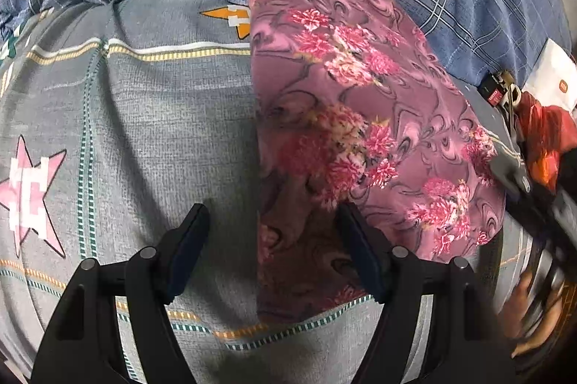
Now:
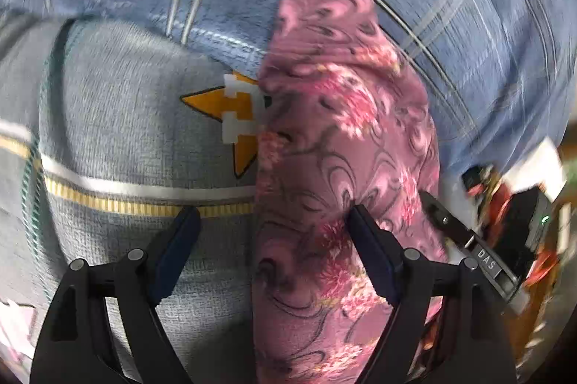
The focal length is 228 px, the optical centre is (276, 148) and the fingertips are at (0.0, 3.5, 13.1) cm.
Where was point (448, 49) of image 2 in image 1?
out of view
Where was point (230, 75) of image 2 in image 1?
[231, 4]
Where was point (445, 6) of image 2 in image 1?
out of view
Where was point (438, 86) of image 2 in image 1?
out of view
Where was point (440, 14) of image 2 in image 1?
out of view
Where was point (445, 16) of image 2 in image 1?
out of view
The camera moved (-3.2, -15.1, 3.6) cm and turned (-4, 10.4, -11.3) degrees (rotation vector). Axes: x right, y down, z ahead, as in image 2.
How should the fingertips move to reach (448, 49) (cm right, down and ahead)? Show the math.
Same point in image 1: out of view, so can't triangulate
Depth by eye ≈ 19.0 cm
Right of the camera ≈ 20.1 cm
Down from the camera ≈ -11.5 cm
From the fingertips = (right, down, depth) - fingertips = (20.1, -11.5, 19.0) - (0.0, 3.5, 13.1) = (20.1, -15.0, 5.9) cm
Is that point where the fingertips would close? no
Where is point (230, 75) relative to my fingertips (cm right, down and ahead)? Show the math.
Same point in image 1: (231, 4)
Lens distortion: too large to triangulate
Depth by eye ≈ 16.4 cm
Right of the camera ≈ -3.5 cm
Down from the camera ≈ -5.6 cm
From the fingertips = (right, down, depth) - fingertips = (-3.5, -5.6, 16.4) - (0.0, 3.5, 13.1) = (-3.5, -9.1, 3.3) cm
Is that point where the fingertips would close? no
